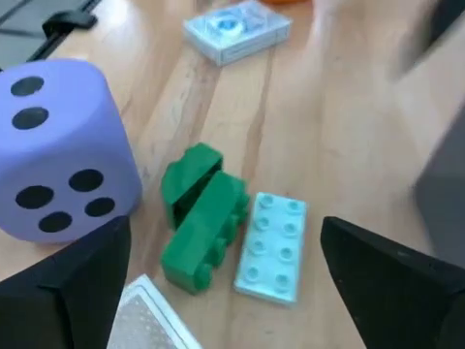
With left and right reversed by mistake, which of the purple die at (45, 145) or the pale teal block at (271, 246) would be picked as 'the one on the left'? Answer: the pale teal block
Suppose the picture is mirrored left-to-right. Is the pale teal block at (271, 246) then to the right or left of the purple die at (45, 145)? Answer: left
